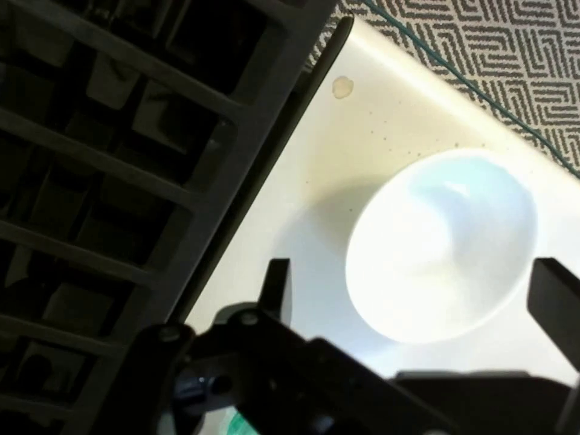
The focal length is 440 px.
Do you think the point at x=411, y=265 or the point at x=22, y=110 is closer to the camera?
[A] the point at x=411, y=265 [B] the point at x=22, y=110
B
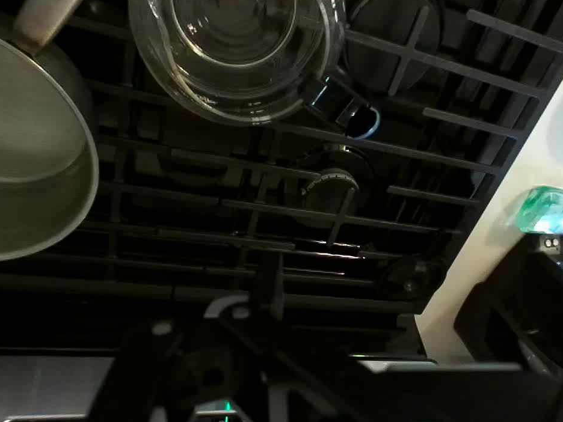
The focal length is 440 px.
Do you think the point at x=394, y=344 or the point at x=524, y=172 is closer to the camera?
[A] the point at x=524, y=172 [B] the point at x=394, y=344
A
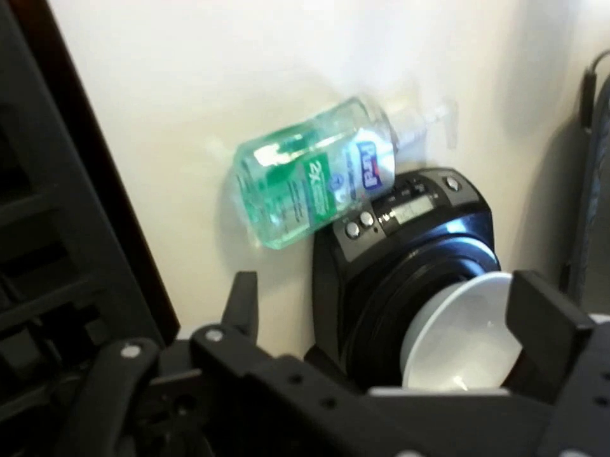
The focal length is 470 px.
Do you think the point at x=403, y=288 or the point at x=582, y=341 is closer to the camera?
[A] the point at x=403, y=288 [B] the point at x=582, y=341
B
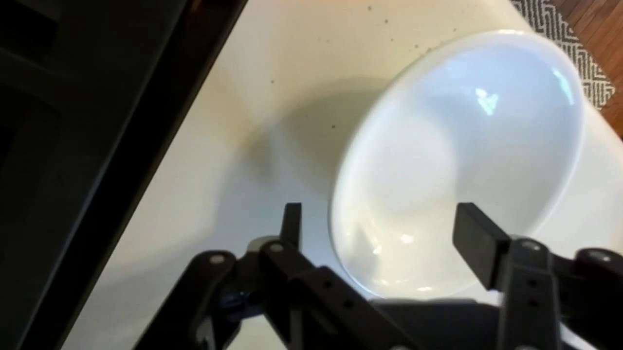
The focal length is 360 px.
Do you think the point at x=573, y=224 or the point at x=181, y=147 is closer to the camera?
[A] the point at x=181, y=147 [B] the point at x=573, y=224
A
